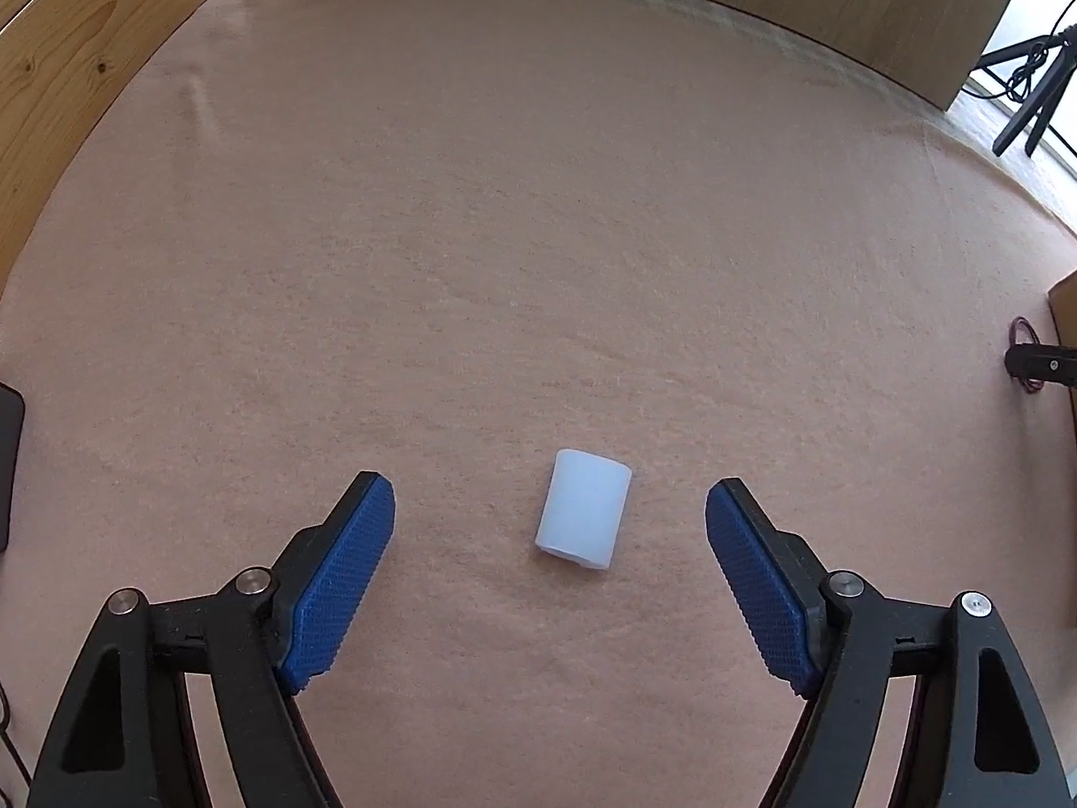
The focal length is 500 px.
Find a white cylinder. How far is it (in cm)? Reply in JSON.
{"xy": [585, 511], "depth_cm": 12.6}
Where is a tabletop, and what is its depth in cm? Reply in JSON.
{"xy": [508, 197], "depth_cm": 17.6}
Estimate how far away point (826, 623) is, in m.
0.063
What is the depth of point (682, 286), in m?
0.173
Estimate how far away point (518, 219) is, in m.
0.173
